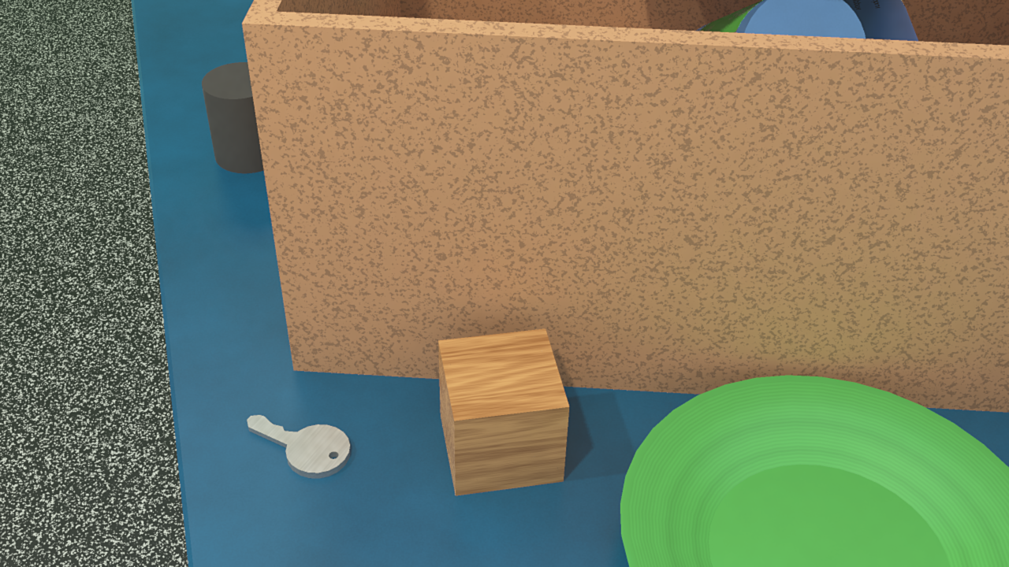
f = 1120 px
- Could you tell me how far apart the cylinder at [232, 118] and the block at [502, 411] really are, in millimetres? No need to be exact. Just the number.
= 258
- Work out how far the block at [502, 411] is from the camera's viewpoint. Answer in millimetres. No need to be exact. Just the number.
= 423
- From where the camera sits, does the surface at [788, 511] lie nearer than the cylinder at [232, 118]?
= Yes.
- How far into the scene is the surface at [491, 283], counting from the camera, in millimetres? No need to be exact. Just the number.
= 459
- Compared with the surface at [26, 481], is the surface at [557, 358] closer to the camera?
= Yes.
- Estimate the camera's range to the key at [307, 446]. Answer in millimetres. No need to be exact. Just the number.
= 461
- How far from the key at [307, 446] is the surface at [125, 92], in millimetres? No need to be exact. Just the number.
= 1718
